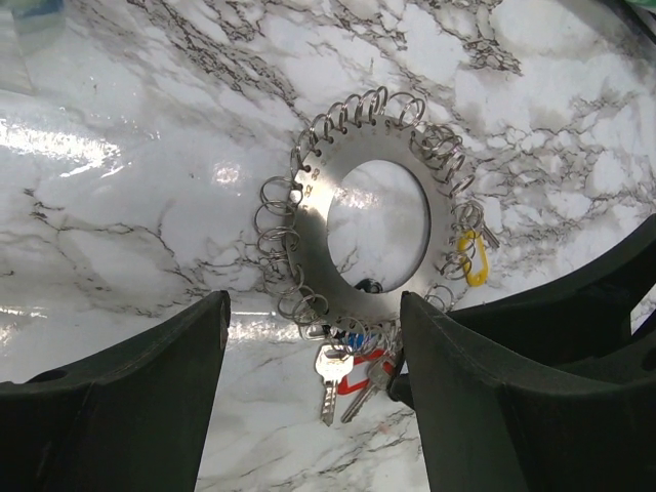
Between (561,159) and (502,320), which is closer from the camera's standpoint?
(502,320)

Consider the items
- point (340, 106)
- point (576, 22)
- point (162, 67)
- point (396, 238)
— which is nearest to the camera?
point (162, 67)

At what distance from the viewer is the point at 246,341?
0.740 ft

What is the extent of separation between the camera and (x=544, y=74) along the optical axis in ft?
1.101

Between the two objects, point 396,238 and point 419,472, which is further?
point 419,472

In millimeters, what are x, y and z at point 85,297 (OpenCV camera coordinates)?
(-112, 21, 182)

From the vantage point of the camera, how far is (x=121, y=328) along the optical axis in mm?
191

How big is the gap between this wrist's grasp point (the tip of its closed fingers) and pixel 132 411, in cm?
7.9

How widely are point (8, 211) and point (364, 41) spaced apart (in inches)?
8.02

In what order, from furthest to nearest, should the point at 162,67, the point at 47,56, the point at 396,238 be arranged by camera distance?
the point at 396,238
the point at 162,67
the point at 47,56

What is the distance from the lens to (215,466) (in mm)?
225

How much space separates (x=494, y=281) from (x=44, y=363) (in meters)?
0.308

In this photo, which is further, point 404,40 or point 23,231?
point 404,40

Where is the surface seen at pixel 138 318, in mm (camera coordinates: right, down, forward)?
(-94, 33, 195)

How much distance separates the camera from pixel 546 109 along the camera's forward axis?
0.342 meters

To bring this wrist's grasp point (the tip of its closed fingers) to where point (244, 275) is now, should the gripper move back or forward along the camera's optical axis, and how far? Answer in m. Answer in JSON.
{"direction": "forward", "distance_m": 0.071}

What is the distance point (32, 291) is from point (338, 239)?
15.6 centimetres

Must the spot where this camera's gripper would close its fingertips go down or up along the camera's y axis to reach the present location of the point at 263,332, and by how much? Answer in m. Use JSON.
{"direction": "down", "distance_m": 0.028}

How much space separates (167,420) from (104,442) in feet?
0.089

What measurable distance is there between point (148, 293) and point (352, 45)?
0.180m

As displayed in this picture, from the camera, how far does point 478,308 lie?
20.6 centimetres

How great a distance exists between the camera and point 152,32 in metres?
0.182

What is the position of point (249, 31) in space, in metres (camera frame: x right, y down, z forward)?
(-0.042, -0.113, 0.205)

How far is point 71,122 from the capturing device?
17.1 centimetres

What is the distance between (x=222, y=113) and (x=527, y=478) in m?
0.196

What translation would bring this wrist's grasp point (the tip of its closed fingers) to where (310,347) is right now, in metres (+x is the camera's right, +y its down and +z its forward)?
(-0.006, 0.041, 0.099)

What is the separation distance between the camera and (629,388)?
0.133 ft
